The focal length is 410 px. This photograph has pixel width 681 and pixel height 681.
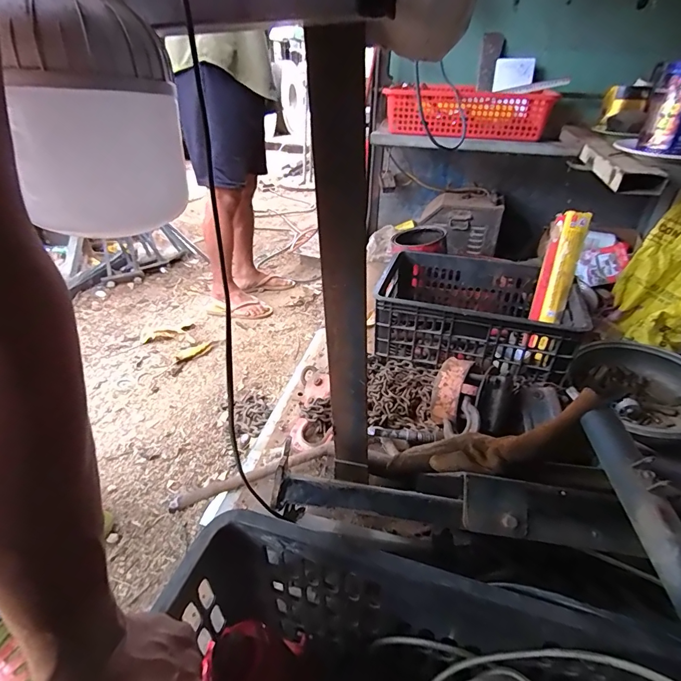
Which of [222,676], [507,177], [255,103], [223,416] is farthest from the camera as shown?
[507,177]

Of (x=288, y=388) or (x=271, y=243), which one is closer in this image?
(x=288, y=388)

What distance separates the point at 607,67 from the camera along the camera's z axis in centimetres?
120.9

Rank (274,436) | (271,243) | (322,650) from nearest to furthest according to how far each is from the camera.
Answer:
(322,650)
(274,436)
(271,243)

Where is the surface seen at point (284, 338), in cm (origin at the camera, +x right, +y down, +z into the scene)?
(-19.7, -0.6, 141.6)

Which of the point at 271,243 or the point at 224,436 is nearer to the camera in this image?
the point at 224,436

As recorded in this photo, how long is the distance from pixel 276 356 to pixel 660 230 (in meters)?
1.073

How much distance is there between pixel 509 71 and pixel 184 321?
4.492ft

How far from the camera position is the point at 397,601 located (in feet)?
1.226

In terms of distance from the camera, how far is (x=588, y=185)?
129.9 cm

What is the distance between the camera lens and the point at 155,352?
1353mm

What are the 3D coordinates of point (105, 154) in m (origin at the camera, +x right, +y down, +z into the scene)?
(-0.154, -0.122, 0.266)

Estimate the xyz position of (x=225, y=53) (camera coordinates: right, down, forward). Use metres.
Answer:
(-0.316, -0.786, 1.109)

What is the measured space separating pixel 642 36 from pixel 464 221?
27.61 inches

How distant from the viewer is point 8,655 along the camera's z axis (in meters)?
0.608

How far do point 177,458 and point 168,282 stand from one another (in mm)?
1088

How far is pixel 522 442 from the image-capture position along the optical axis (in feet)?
1.767

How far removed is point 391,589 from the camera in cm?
36.3

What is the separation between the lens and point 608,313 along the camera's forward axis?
1.040 m

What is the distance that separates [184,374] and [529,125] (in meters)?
1.214

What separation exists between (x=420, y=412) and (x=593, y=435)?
42.4 cm

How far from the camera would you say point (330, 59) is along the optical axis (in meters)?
0.332

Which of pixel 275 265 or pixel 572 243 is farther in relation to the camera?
pixel 275 265
